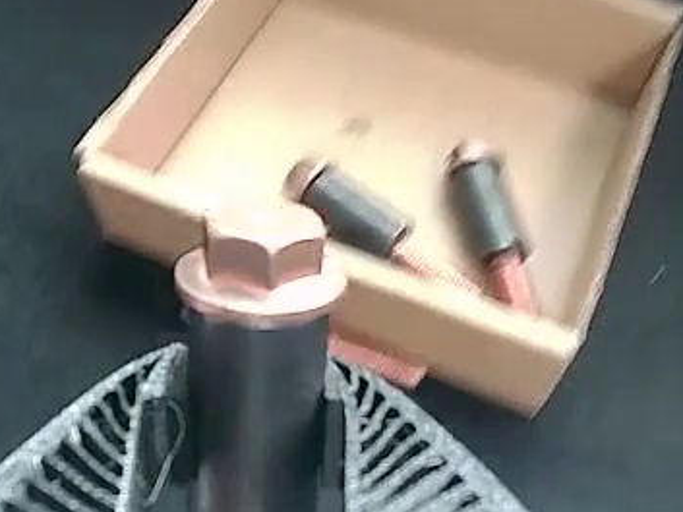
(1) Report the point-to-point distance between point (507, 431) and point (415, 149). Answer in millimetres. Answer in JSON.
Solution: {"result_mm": 108}
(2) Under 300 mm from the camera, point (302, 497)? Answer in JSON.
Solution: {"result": true}
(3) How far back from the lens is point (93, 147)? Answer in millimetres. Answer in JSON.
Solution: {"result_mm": 259}
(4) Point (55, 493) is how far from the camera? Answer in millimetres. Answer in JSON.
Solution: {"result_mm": 97}
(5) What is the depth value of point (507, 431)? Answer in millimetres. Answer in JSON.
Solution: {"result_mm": 273}
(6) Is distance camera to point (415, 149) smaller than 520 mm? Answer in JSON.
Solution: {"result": true}
